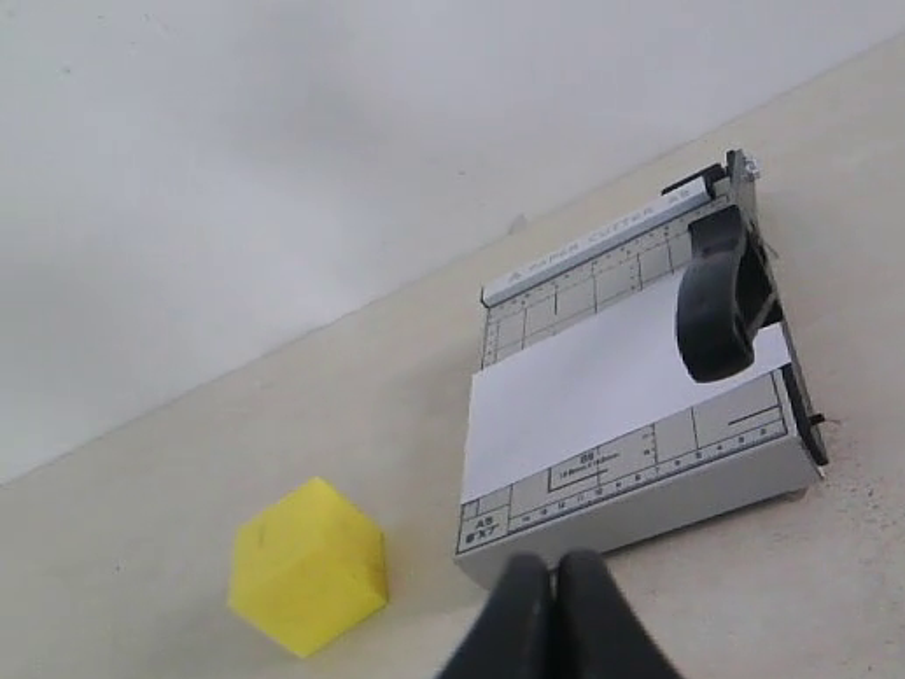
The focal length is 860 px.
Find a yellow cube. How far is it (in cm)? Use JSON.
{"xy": [308, 555], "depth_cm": 45.8}
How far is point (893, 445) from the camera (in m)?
0.377
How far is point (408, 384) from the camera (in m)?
0.648
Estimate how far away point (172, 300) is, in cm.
78.6
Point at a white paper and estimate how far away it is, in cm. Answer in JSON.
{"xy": [608, 377], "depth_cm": 45.3}
